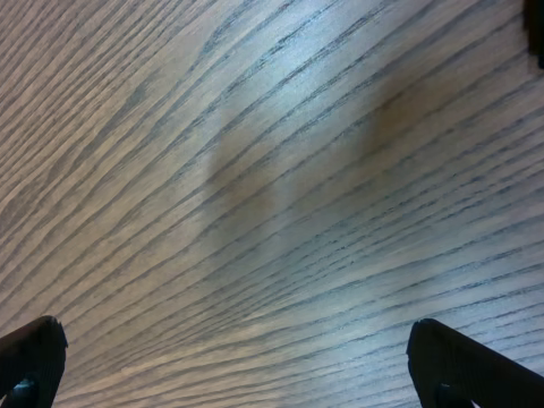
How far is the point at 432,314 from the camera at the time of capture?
165 mm

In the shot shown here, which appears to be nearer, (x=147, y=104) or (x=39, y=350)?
(x=39, y=350)

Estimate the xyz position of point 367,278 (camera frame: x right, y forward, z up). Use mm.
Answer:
(41, 166, -32)

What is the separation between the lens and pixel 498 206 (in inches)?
5.73

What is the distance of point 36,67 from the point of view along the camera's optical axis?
162 mm

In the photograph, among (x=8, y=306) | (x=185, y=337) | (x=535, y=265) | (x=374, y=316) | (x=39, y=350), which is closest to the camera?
(x=39, y=350)

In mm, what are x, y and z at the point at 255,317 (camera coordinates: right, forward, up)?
(-9, 185, -57)

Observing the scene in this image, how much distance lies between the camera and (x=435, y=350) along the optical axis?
87mm

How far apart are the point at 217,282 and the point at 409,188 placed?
0.10 metres

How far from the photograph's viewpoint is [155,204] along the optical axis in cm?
17.4

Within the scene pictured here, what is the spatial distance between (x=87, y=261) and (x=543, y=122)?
8.35 inches

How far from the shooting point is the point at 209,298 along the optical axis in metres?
0.19

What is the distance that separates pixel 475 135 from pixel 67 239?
0.652ft

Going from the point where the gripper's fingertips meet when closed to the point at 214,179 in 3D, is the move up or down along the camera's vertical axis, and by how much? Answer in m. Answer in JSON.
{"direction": "up", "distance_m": 0.045}

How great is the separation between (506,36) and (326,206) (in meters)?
0.08

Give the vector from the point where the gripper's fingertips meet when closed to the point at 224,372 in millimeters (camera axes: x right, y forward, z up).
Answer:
(-17, 107, -59)

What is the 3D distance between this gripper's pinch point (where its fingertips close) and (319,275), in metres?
0.08

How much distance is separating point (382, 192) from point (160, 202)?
0.329 ft

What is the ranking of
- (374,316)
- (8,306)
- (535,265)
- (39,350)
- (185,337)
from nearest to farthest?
1. (39,350)
2. (535,265)
3. (374,316)
4. (185,337)
5. (8,306)

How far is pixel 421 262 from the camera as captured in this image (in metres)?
0.16

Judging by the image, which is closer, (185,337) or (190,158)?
(190,158)

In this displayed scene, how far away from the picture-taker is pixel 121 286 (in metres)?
0.20

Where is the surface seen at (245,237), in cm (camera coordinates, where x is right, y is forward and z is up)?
(-1.3, 17.1, -1.5)

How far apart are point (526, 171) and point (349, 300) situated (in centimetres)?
8.5

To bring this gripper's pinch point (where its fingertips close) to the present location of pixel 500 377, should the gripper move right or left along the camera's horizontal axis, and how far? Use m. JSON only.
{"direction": "right", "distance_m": 0.050}

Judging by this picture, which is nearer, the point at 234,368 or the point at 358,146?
the point at 358,146

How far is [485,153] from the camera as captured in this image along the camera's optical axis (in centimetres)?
14.0
